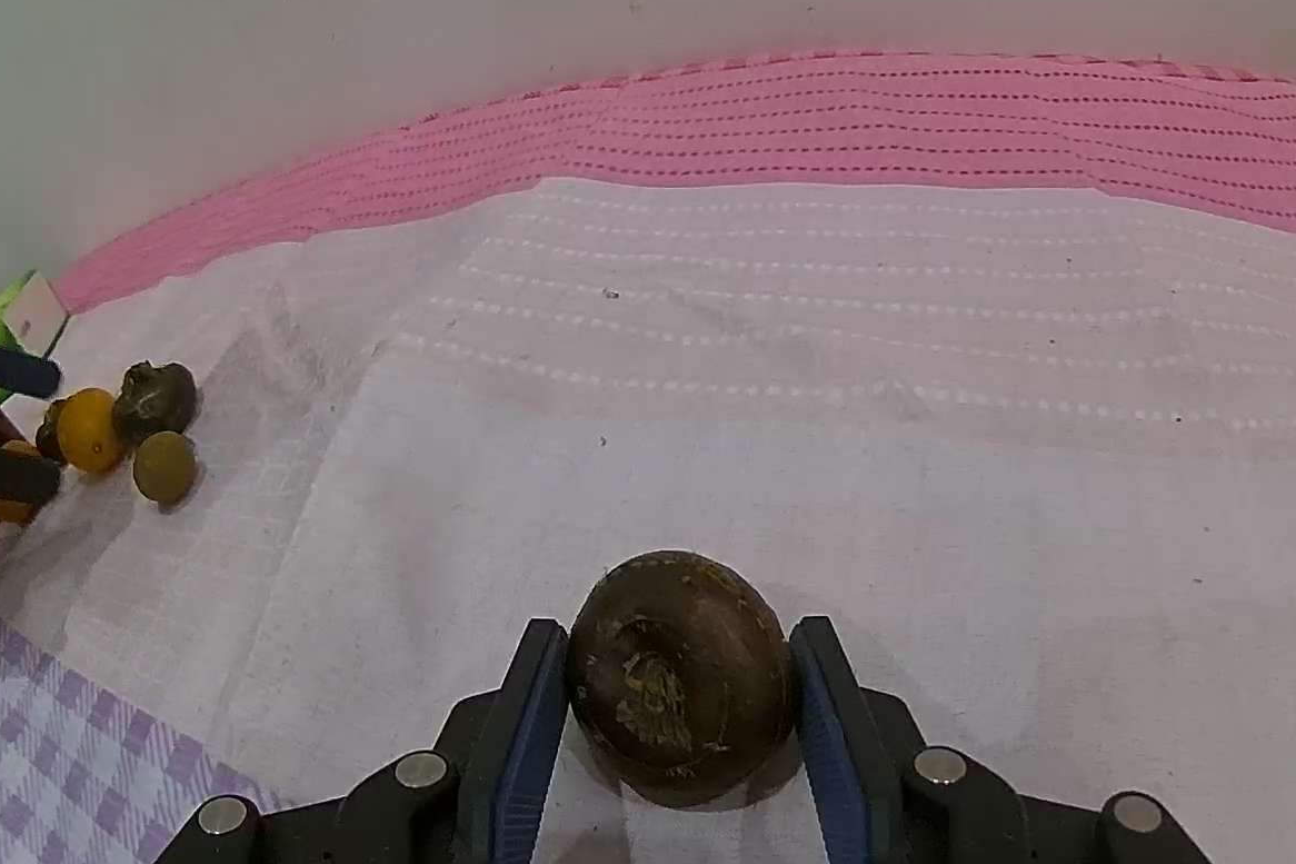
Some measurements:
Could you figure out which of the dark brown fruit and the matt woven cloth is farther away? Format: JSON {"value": "matt woven cloth"}
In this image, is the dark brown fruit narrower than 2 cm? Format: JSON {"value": false}
